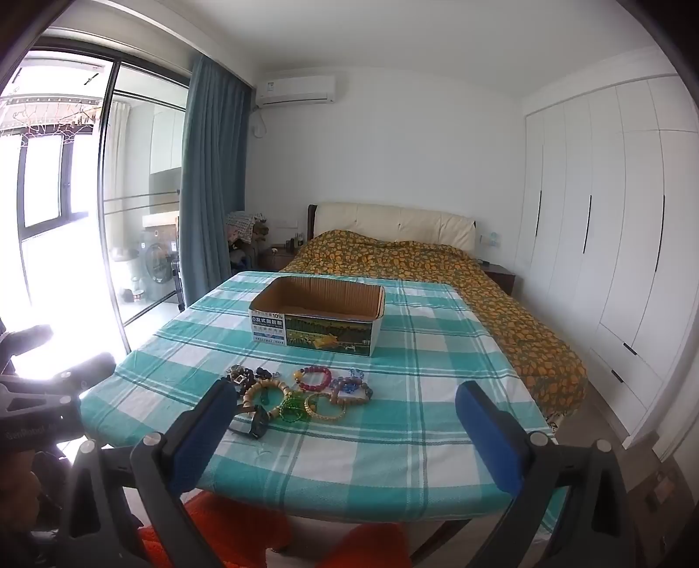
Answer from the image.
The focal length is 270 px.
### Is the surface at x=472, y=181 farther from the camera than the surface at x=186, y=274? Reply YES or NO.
YES

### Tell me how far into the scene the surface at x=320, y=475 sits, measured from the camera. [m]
0.29

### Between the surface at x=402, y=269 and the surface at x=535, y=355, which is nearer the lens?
surface at x=535, y=355

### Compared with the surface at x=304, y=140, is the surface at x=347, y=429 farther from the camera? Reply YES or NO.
NO

